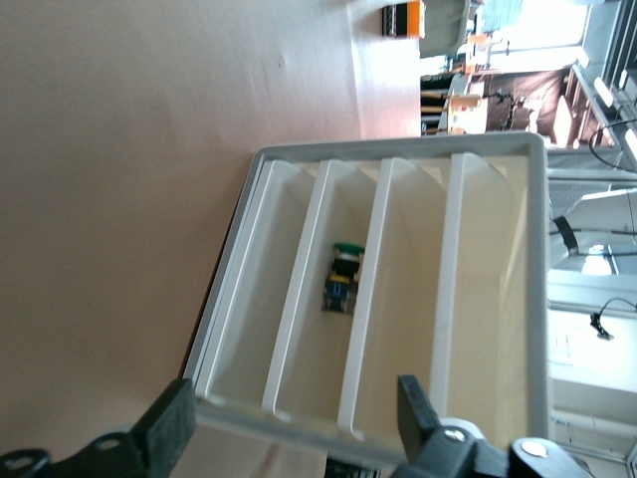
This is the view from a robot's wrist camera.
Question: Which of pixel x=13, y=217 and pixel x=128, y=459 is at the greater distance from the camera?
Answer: Pixel x=13, y=217

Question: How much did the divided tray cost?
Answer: The photo doesn't show what the tray cost, so I can't tell.

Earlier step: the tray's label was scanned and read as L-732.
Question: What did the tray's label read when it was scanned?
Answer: It read L-732.

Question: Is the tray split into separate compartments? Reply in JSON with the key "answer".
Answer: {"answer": "yes"}

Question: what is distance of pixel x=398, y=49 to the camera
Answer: 106.9 cm

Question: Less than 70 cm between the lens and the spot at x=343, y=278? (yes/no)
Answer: Yes

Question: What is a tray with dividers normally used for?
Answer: It is normally used for sorting and storing small items separately.

